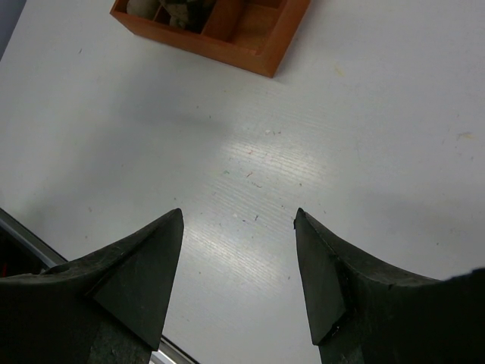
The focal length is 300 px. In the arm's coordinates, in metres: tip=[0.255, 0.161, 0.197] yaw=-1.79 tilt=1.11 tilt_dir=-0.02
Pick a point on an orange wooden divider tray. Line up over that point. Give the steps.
Orange wooden divider tray: pixel (246, 34)
Where the gripper would land: (312, 229)
Error right in the picture ≈ -0.072 m
Error up in the picture ≈ 0.253 m
Picture right, in the arm's axes = (cos(yaw), sin(yaw)) = (cos(-1.79), sin(-1.79)) = (-0.217, -0.976)
Picture up, in the arm's axes = (-sin(yaw), cos(yaw)) = (0.976, -0.217)
Move = error right × picture right + error up × picture up = -0.072 × (-0.217, -0.976) + 0.253 × (0.976, -0.217) = (0.263, 0.015) m
Goal = tip + move = (0.255, 0.161) + (0.263, 0.015) = (0.518, 0.176) m
Length of the move = √(0.263² + 0.015²) = 0.263 m
Lined up already (within 0.02 m)? 0.263 ≥ 0.02, so no
